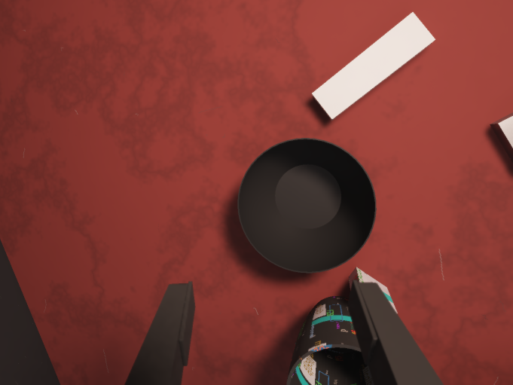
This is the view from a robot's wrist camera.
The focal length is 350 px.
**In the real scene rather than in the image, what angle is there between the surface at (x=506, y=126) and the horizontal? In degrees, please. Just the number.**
0

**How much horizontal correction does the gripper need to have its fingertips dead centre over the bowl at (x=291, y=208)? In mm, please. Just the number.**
3

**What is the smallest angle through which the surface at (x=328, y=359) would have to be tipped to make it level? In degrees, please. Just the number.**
77

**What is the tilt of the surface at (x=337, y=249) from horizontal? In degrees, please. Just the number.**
69

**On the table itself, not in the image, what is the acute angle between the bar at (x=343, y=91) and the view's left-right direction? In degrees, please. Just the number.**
38

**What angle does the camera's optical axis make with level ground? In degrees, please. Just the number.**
76

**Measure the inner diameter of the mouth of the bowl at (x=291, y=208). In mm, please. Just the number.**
113

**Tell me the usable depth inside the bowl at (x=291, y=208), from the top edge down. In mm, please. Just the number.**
55

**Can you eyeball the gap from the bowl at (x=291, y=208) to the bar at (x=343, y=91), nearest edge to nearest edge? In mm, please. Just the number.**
30

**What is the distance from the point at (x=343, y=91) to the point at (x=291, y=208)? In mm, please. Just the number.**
122

